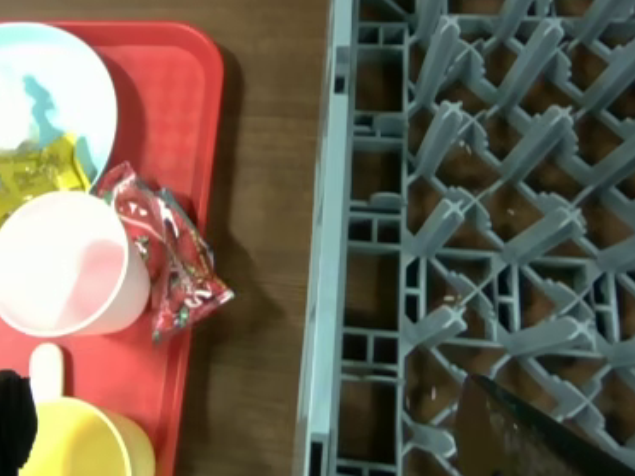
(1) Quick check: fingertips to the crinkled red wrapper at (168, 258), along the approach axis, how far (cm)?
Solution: 20.9 cm
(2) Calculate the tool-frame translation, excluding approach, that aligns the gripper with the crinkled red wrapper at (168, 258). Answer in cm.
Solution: left 4.3 cm and down 9.7 cm
